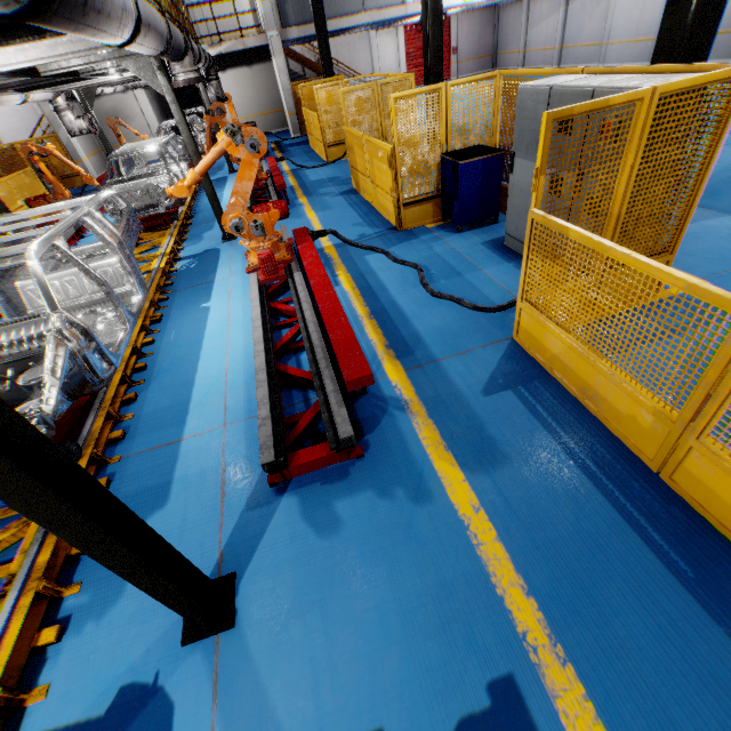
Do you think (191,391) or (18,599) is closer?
(18,599)

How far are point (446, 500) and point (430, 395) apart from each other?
1192 millimetres

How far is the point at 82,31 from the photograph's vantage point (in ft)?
7.84

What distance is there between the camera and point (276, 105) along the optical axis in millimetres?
21578

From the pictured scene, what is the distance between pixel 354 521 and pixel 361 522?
0.06 metres

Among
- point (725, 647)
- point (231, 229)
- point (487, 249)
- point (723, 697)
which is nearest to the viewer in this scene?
point (723, 697)

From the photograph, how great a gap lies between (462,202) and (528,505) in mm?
5430

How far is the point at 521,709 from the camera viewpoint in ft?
6.58

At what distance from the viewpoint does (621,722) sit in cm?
191

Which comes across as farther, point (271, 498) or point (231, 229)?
point (231, 229)

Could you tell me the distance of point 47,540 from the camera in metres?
3.03

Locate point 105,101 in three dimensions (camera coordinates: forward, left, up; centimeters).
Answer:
(1952, 1387, 1412)

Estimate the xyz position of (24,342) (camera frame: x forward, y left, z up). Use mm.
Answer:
(3611, 3369, 231)

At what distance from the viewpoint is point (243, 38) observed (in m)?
16.9

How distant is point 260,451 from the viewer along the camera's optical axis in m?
3.17

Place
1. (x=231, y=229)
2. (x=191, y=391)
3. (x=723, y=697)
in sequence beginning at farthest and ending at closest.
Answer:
(x=231, y=229)
(x=191, y=391)
(x=723, y=697)

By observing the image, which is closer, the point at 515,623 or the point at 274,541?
the point at 515,623

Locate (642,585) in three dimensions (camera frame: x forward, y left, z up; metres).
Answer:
(2.34, -1.78, -1.41)

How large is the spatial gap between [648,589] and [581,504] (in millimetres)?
610

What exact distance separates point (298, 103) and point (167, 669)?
73.9ft

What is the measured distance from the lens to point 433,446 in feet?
11.1

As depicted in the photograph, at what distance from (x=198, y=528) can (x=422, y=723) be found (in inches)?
84.9

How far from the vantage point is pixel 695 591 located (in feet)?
7.48
